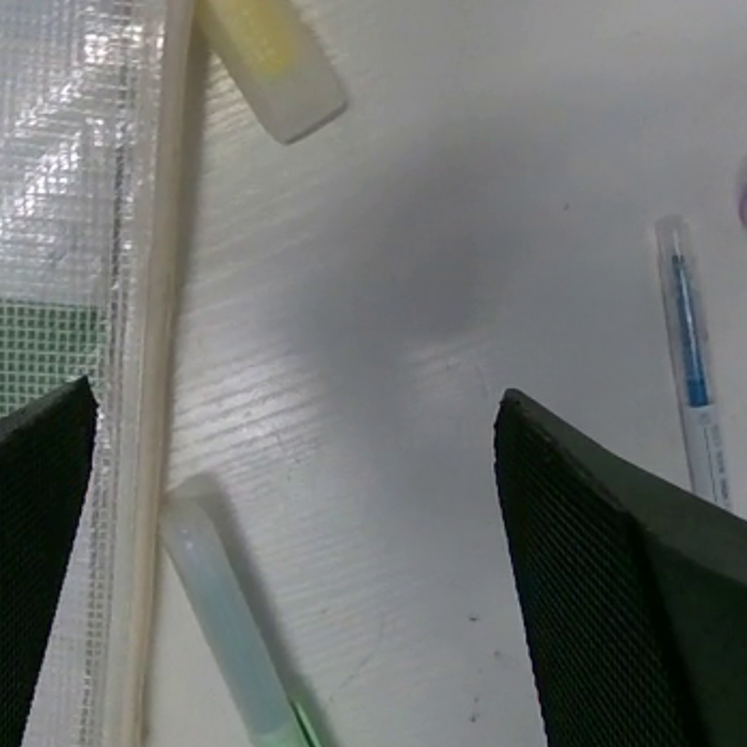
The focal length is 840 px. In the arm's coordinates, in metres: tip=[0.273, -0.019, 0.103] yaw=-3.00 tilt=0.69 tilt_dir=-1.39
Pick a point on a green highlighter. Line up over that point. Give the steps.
Green highlighter: at (252, 660)
Spot straight below the gripper: (315, 299)
Gap right in the picture ≈ -0.018 m
Gap up in the picture ≈ -0.110 m
Picture right, in the arm's axes = (cos(yaw), sin(yaw)) = (cos(-3.00), sin(-3.00)) = (-0.990, -0.141)
Picture up, in the arm's axes = (-sin(yaw), cos(yaw)) = (0.141, -0.990)
Move = gap right × picture right + gap up × picture up = -0.018 × (-0.990, -0.141) + (-0.110) × (0.141, -0.990) = (0.002, 0.111) m
New position = tip + move = (0.273, -0.019) + (0.002, 0.111) = (0.275, 0.092) m
Distance to move = √(0.002² + 0.111²) = 0.111 m
Already lined up (within 0.02 m)? 0.111 ≥ 0.02, so no
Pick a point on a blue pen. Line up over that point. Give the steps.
Blue pen: at (694, 363)
Spot straight below the gripper: (315, 299)
Gap right in the picture ≈ 0.113 m
Gap up in the picture ≈ -0.018 m
Picture right, in the arm's axes = (cos(yaw), sin(yaw)) = (cos(-3.00), sin(-3.00)) = (-0.990, -0.141)
Picture up, in the arm's axes = (-sin(yaw), cos(yaw)) = (0.141, -0.990)
Move = gap right × picture right + gap up × picture up = 0.113 × (-0.990, -0.141) + (-0.018) × (0.141, -0.990) = (-0.114, 0.002) m
New position = tip + move = (0.273, -0.019) + (-0.114, 0.002) = (0.159, -0.017) m
Distance to move = √((-0.114)² + 0.002²) = 0.114 m
Already lined up (within 0.02 m)? 0.114 ≥ 0.02, so no
